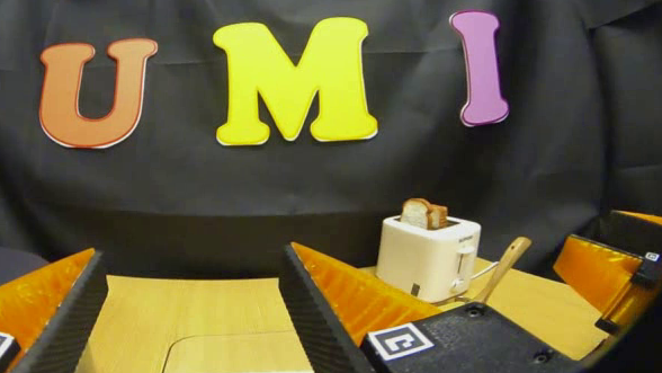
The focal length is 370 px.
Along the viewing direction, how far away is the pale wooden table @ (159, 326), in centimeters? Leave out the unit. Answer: 50.4
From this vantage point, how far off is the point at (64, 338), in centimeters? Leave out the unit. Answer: 8.1
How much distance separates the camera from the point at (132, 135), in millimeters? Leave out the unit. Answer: 657
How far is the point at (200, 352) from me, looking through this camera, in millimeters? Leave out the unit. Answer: 451
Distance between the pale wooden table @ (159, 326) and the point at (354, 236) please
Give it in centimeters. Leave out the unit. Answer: 42.5
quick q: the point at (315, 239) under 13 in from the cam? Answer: no
